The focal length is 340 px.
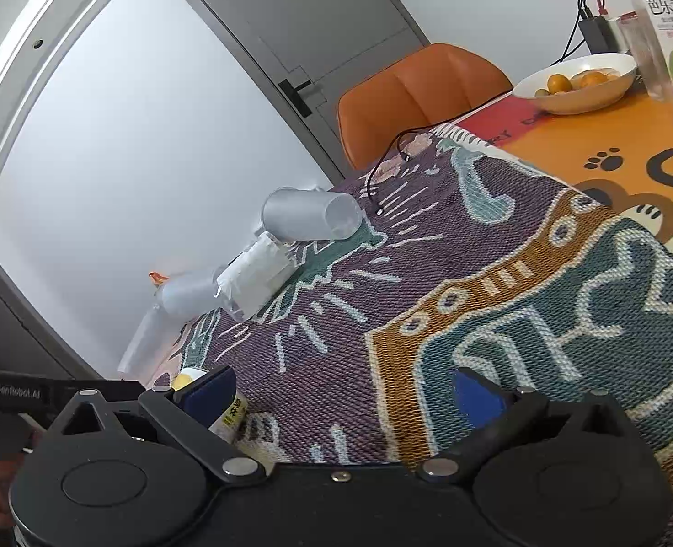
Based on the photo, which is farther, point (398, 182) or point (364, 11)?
point (364, 11)

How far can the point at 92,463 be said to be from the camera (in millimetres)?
45

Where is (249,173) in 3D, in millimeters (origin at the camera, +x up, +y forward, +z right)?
(530, 1713, -459)

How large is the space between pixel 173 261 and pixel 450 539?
2142mm

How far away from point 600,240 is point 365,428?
0.538 ft

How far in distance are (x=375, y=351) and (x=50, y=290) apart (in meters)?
2.80

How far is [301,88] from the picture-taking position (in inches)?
59.47

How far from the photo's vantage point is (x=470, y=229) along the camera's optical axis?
0.25m

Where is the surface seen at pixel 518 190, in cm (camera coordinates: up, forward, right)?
(6.4, 22.7, 13.7)

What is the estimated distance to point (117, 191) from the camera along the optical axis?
168.8cm

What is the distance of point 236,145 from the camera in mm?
1640

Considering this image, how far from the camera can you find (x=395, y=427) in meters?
0.16

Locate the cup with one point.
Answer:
[229, 411]

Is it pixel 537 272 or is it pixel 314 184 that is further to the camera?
pixel 314 184

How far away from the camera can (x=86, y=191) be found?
5.419 ft

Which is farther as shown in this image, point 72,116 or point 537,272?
point 72,116

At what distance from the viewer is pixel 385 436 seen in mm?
157

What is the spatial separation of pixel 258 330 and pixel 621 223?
332mm
